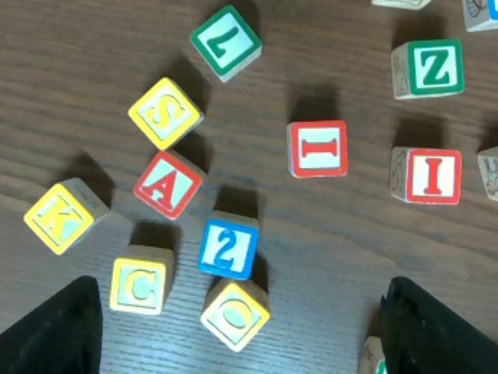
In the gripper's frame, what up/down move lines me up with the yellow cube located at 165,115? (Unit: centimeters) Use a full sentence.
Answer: In the end effector's frame, the vertical correction needed to align with the yellow cube located at 165,115 is 3.1 centimeters down.
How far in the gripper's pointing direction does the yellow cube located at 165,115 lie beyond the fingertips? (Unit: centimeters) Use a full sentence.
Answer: Projected onto the approach axis, the distance from the fingertips to the yellow cube located at 165,115 comes to 16.9 centimeters.
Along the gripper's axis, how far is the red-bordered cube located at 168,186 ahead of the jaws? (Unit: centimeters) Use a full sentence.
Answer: The fingertips would come level with the red-bordered cube located at 168,186 after a forward move of 15.2 centimeters.
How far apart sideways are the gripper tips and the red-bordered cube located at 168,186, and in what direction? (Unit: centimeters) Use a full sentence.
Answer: The side offset from the fingertips to the red-bordered cube located at 168,186 works out to 3.8 centimeters to the left.
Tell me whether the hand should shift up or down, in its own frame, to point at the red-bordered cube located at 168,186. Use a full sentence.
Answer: In the tool frame, the vertical direction toward the red-bordered cube located at 168,186 is down.
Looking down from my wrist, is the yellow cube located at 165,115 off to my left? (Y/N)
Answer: Y
